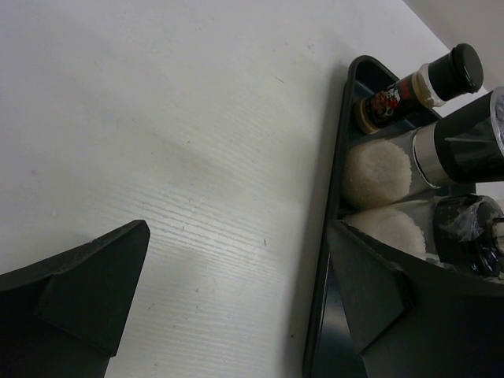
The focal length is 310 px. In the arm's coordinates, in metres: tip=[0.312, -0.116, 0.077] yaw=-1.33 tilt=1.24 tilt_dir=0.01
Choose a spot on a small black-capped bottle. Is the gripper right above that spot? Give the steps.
Small black-capped bottle: at (453, 75)
Going straight down, the gripper lands at: (184, 242)
Gap right in the picture ≈ 0.177 m
Gap up in the picture ≈ 0.134 m
Picture right, in the arm's axes = (cos(yaw), sin(yaw)) = (cos(-1.33), sin(-1.33)) = (0.238, -0.971)
Picture up, in the arm's axes = (-sin(yaw), cos(yaw)) = (0.971, 0.238)
Move = gap right · picture right + gap up · picture up = 0.177 · (0.238, -0.971) + 0.134 · (0.971, 0.238) = (0.172, -0.140) m
Target = tip + move = (0.312, -0.116) + (0.172, -0.140) = (0.484, -0.256) m
Length of the move = √(0.172² + (-0.140)²) = 0.222 m
Lined up (within 0.02 m)? 0.222 ≥ 0.02, so no
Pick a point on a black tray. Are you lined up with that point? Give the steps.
Black tray: at (331, 356)
Going straight down, the gripper lands at: (184, 242)
Gap right in the picture ≈ 0.130 m
Gap up in the picture ≈ -0.083 m
Picture right, in the arm's axes = (cos(yaw), sin(yaw)) = (cos(-1.33), sin(-1.33)) = (0.238, -0.971)
Picture up, in the arm's axes = (-sin(yaw), cos(yaw)) = (0.971, 0.238)
Move = gap right · picture right + gap up · picture up = 0.130 · (0.238, -0.971) + (-0.083) · (0.971, 0.238) = (-0.050, -0.146) m
Target = tip + move = (0.312, -0.116) + (-0.050, -0.146) = (0.262, -0.262) m
Length of the move = √((-0.050)² + (-0.146)²) = 0.154 m
Lined up (within 0.02 m)? 0.154 ≥ 0.02, so no
